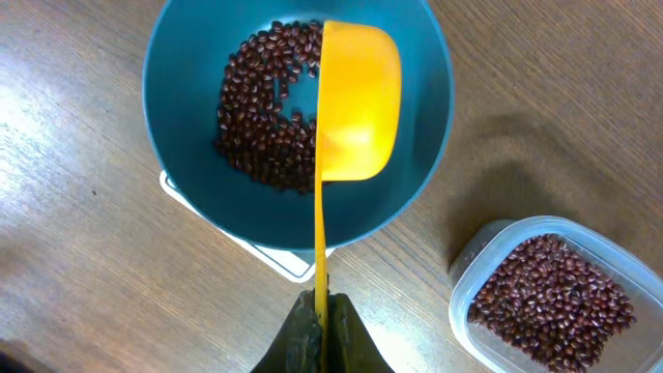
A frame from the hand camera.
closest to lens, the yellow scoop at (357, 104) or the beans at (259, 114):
the yellow scoop
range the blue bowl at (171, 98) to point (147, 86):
19 mm
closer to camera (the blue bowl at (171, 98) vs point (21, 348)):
the blue bowl at (171, 98)
